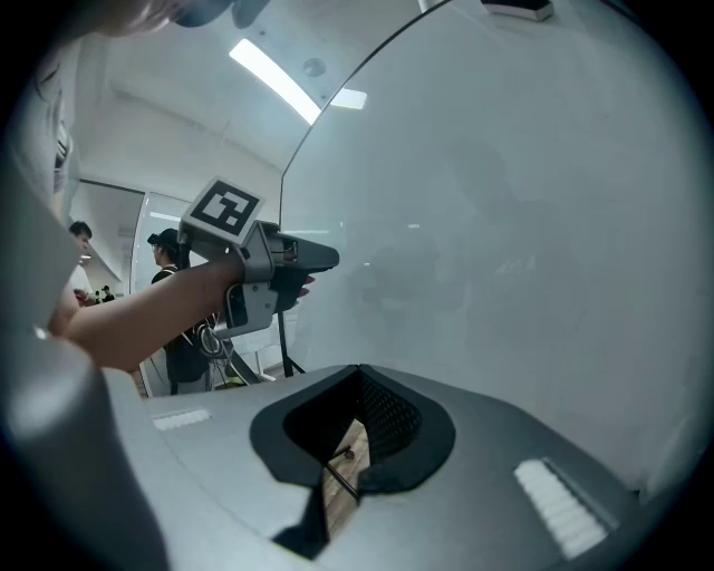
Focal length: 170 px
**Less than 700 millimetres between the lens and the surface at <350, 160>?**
yes

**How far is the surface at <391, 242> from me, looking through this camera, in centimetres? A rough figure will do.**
24 centimetres

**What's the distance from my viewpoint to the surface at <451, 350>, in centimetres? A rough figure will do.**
17 centimetres

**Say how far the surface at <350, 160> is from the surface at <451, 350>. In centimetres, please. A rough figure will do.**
38 centimetres

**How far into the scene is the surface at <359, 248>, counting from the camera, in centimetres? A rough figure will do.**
29 centimetres

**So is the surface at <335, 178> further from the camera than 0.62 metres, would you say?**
no

